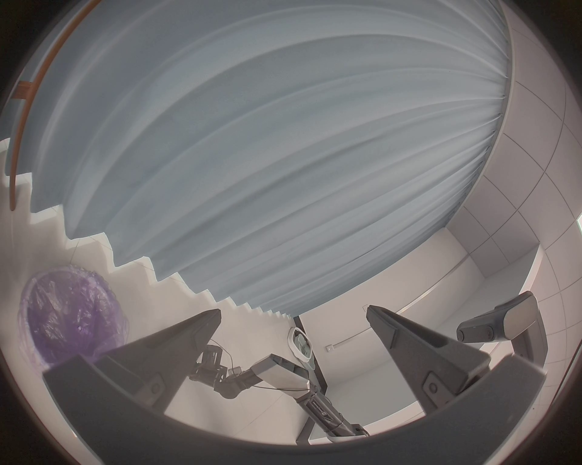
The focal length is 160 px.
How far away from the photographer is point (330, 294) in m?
1.680

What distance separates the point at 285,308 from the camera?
149.1 cm

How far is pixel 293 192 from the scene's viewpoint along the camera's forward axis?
1.630ft

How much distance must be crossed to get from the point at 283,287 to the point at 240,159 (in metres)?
0.891

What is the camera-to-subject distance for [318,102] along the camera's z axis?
318mm

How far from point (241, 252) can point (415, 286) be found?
88.29 inches

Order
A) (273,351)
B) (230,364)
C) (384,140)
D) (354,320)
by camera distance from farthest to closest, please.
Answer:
(354,320)
(273,351)
(230,364)
(384,140)

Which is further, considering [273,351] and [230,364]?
[273,351]

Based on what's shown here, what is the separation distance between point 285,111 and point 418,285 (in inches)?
94.83

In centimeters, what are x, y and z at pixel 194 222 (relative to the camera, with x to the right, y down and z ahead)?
(-33.6, -3.7, 49.0)

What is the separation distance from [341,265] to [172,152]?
44.07 inches

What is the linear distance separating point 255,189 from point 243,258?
0.309 m

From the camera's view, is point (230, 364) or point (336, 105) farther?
point (230, 364)

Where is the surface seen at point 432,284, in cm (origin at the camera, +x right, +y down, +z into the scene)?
(191.8, 69.6, 162.2)

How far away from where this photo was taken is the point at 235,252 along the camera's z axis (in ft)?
2.087

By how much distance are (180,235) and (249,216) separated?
281 mm

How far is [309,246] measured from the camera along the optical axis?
75.0 cm

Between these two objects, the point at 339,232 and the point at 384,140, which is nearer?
the point at 384,140

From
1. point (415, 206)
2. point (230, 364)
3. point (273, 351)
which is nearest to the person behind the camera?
point (230, 364)

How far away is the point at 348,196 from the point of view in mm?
586

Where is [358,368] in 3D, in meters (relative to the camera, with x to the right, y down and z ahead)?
(0.835, 1.702, 1.483)

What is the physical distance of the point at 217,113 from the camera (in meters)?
0.266

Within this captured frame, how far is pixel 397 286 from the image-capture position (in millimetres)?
1778
